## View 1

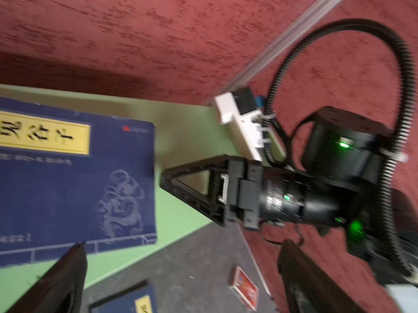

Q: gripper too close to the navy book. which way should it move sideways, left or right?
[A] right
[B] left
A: A
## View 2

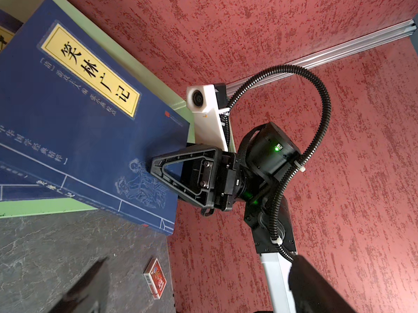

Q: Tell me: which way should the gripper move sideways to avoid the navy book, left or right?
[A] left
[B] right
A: B
